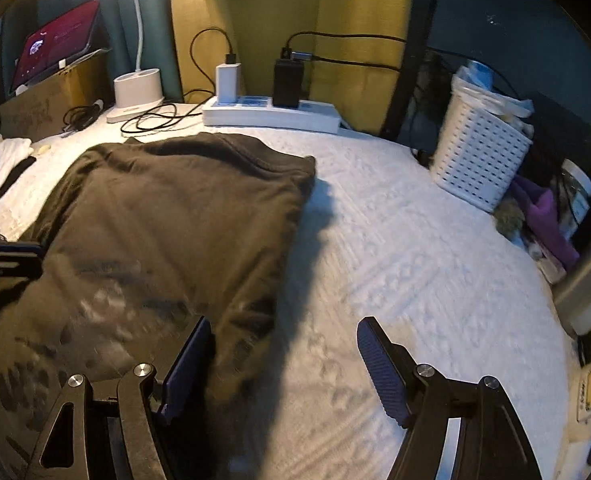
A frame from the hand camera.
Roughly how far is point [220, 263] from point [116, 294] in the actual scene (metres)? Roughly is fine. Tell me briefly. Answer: It's about 0.07m.
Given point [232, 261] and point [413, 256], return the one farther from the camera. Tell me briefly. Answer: That's point [413, 256].
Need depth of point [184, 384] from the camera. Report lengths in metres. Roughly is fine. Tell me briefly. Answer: That's 0.07m.
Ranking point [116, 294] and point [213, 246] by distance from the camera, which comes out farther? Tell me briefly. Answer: That would be point [213, 246].
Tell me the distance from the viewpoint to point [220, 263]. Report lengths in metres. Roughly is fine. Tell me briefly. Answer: About 0.14m from the camera.
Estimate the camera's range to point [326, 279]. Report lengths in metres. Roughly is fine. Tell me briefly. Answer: 0.16m from the camera.
